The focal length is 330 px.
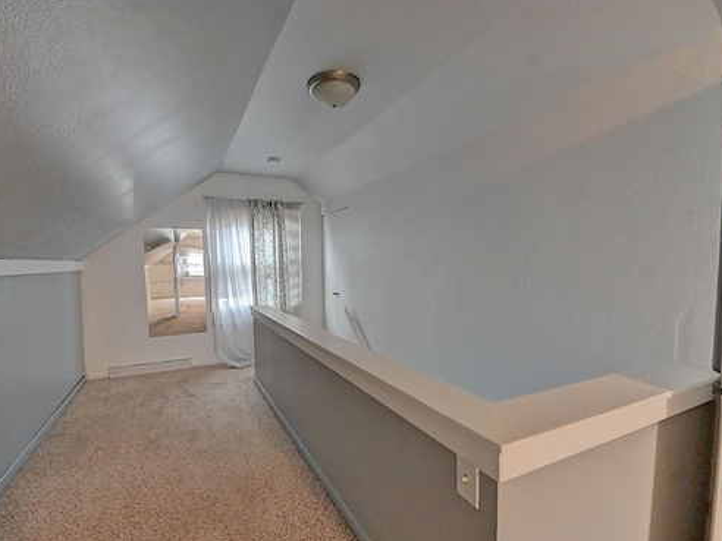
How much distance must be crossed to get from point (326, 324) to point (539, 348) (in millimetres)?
2852

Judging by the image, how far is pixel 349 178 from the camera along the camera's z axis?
11.3ft

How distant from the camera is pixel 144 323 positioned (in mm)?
3290

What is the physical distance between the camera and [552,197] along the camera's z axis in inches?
73.8

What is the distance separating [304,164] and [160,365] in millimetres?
2713

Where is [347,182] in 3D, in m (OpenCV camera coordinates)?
(-0.19, -0.93, 3.55)

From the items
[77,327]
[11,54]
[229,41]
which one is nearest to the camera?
[11,54]

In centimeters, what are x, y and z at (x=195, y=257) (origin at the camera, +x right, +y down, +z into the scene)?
(-194, -15, 356)

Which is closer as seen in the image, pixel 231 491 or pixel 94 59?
pixel 94 59

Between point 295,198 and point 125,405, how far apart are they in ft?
9.46

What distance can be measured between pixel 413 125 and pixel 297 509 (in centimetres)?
239

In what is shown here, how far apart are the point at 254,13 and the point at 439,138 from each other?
151 centimetres

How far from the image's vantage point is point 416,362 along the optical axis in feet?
9.38

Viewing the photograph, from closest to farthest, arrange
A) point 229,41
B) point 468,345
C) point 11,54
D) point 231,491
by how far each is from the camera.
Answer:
point 11,54
point 229,41
point 231,491
point 468,345

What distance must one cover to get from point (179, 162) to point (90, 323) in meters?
2.16

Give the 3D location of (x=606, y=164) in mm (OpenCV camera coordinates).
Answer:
(1089, -472, 1672)

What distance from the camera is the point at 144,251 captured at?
10.8 ft

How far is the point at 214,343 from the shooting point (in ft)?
11.9

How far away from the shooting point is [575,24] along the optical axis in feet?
4.76

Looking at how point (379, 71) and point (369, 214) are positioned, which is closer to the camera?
point (379, 71)

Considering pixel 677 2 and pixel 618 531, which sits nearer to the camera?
pixel 618 531

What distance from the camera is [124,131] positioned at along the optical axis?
1328mm

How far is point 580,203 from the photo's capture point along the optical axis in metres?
1.76
